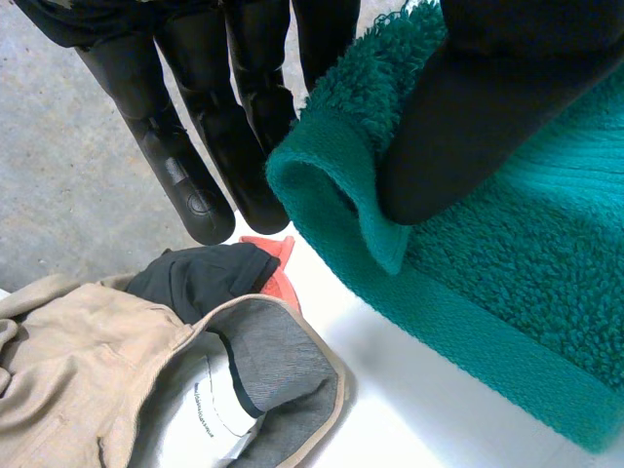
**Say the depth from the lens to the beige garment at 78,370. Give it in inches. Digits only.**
10.2

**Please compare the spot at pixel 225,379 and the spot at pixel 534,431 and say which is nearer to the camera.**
spot at pixel 534,431

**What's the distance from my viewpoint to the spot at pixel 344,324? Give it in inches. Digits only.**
9.4

